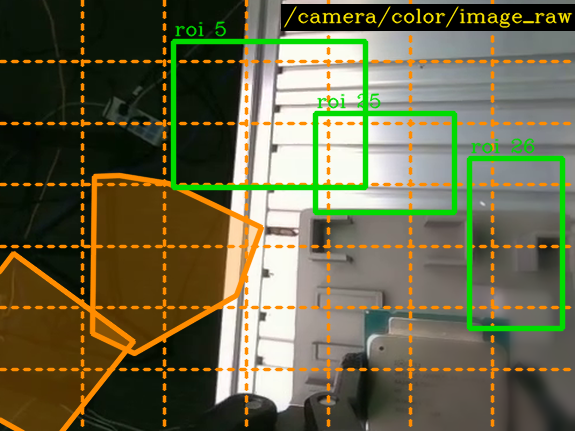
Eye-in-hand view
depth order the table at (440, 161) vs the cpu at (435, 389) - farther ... The table
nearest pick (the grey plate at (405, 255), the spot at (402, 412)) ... The spot at (402, 412)
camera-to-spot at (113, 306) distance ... 134 centimetres
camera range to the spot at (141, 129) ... 139 centimetres
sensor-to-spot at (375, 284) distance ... 40 centimetres
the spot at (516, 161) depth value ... 40 centimetres
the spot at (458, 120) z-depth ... 41 centimetres
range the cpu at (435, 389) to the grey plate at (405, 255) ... 25 centimetres
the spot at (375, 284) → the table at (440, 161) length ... 12 centimetres
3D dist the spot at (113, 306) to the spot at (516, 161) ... 122 centimetres
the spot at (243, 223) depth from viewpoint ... 44 centimetres
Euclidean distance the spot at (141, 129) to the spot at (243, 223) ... 107 centimetres
